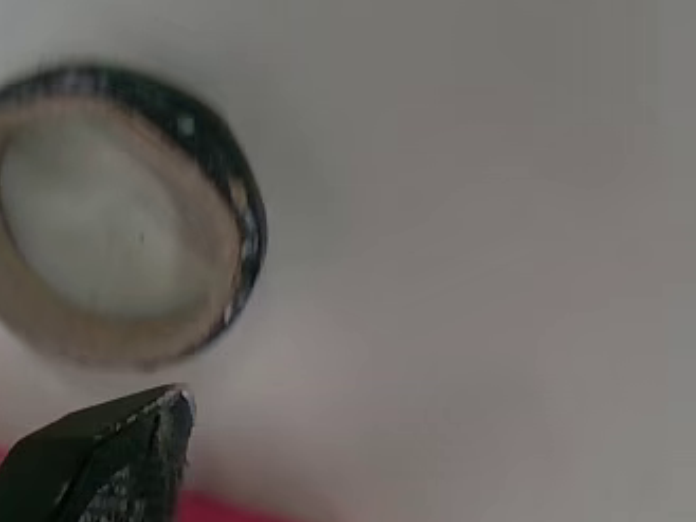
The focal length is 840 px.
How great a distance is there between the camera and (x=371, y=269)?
123 mm

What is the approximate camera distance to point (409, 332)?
0.13m

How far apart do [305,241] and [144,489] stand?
0.05m

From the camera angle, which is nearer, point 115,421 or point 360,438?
point 115,421

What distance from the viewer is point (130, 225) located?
0.402 feet

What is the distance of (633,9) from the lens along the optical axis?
106 millimetres

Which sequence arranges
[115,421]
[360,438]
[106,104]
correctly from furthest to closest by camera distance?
[360,438]
[106,104]
[115,421]

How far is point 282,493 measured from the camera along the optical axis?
0.465 ft

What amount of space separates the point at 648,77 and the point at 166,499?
79 mm

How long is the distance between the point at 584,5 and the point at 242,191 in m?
0.05

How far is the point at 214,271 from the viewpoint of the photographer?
11.9 cm

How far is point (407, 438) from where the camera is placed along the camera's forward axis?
135mm

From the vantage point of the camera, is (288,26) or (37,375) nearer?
(288,26)

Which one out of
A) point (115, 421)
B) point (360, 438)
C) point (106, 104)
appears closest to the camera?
point (115, 421)

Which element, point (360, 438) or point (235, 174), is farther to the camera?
point (360, 438)

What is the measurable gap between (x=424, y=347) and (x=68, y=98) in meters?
0.06

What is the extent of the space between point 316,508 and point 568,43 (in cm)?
8.5

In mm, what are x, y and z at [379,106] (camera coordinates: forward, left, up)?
(114, -4, 20)

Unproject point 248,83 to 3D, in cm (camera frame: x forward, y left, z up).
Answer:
(11.4, 1.3, 2.3)

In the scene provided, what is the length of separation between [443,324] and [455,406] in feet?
0.05

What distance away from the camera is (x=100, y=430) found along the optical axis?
7.8cm

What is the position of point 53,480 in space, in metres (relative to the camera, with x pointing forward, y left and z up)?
(0.070, 0.024, -0.018)

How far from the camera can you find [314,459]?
5.45 inches
